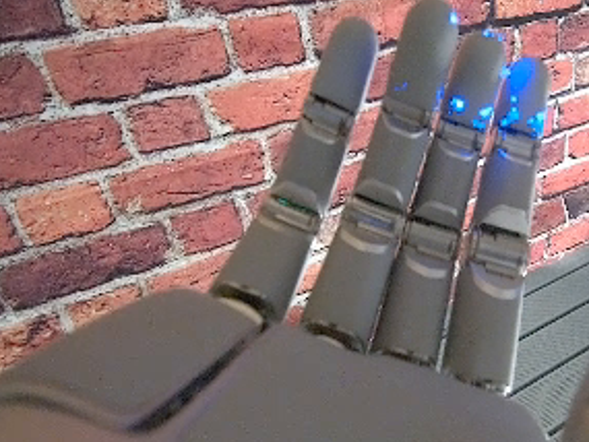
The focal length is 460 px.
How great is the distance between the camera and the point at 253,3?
617 millimetres

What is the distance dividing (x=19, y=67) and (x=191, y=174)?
0.609 ft

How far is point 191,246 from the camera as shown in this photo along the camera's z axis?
0.713 m

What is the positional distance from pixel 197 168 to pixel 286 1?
0.228 m

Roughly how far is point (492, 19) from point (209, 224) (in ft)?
1.683

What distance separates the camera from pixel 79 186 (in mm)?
656

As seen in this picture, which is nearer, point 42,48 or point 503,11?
point 42,48

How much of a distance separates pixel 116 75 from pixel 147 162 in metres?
0.096

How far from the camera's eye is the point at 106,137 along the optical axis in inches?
25.21

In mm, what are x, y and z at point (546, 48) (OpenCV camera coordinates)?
(429, -282, 721)

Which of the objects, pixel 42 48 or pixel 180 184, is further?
pixel 180 184

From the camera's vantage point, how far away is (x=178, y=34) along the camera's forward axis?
0.615m

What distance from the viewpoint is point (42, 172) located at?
2.108 feet

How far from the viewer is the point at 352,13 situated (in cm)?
64.0

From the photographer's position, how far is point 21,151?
63.1 centimetres

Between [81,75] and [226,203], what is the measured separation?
0.202m

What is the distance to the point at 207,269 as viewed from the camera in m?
0.731

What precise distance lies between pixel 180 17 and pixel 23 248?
1.026 feet

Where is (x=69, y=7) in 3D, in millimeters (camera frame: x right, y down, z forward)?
(-216, -203, 589)

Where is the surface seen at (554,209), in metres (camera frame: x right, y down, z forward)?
(0.541, -0.026, 0.862)
